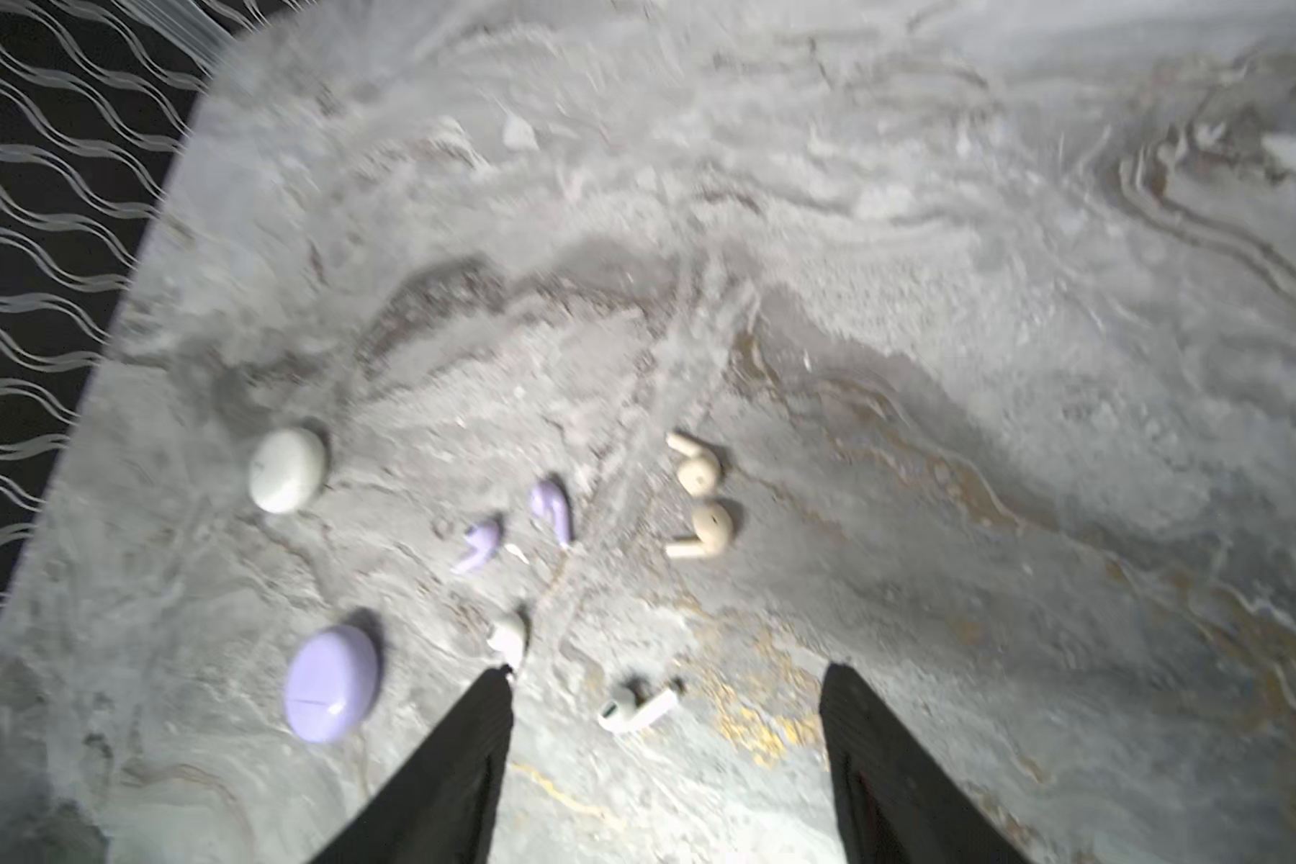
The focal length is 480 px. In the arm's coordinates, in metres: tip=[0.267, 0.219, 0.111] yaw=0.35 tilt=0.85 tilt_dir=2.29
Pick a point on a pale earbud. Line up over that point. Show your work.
Pale earbud: at (713, 523)
Spot straight below the gripper: (764, 641)
Gap right in the picture ~ -0.018 m
Gap up in the picture ~ 0.042 m
Picture right, in the arm's axes = (cos(yaw), sin(yaw)) = (cos(0.35), sin(0.35)) = (0.939, 0.343)
Picture up, in the arm's axes = (-sin(yaw), cos(yaw)) = (-0.343, 0.939)
Move = gap right * picture right + gap up * picture up = -0.018 * (0.939, 0.343) + 0.042 * (-0.343, 0.939) = (-0.031, 0.033) m
Target = tip + move = (0.267, 0.219) + (-0.031, 0.033) = (0.236, 0.252) m
Distance to move = sqrt((-0.031)**2 + 0.033**2) = 0.045 m
Lined up before moving (within 0.02 m)? 0.045 >= 0.02, so no
